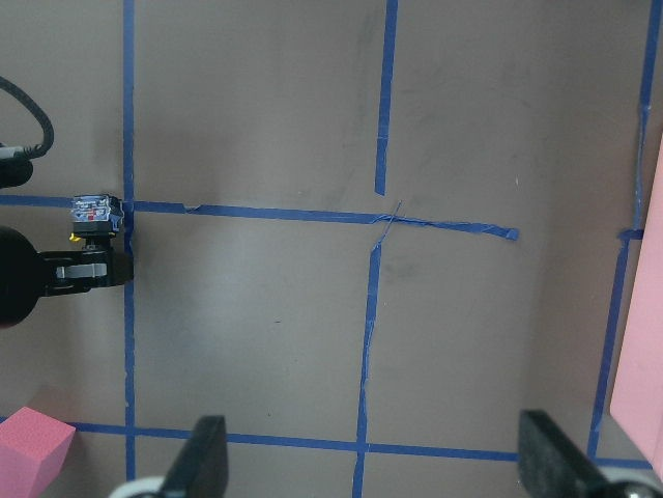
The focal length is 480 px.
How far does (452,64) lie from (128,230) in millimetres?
345

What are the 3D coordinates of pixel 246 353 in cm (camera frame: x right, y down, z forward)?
(-8.8, 10.4, 48.7)

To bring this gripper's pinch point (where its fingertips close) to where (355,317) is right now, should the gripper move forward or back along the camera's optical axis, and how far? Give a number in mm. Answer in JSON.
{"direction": "forward", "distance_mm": 317}

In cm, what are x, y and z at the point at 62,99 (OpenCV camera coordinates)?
(-25.7, -14.4, 45.7)

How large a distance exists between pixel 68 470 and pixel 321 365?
29.9 centimetres

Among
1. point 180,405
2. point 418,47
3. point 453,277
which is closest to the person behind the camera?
point 418,47

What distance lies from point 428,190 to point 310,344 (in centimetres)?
19.1

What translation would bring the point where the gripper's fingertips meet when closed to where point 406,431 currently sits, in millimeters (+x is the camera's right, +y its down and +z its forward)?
(63, 127, 333)

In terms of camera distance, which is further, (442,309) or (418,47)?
(442,309)

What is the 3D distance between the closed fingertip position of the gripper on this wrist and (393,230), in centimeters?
31.6

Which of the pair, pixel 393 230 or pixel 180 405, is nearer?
pixel 393 230

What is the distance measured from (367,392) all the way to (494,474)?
15.9 centimetres

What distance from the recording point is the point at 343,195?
0.460 meters

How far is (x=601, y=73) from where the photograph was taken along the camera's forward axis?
43.5 centimetres

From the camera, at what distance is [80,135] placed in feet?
1.512

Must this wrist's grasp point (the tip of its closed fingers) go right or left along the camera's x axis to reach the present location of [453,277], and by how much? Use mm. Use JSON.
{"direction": "right", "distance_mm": 105}

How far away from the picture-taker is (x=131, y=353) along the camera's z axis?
49.2 cm

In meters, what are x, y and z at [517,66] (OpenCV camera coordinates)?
(0.168, -0.167, 0.437)

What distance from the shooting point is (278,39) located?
44.1 centimetres

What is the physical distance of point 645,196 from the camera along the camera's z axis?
0.450 m

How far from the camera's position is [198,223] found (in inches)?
18.48

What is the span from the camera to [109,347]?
0.492 meters

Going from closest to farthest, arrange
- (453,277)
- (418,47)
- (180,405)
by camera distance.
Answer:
(418,47), (453,277), (180,405)

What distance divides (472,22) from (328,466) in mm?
455

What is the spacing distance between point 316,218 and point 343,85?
0.126 meters

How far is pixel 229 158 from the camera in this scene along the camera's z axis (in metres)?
0.459
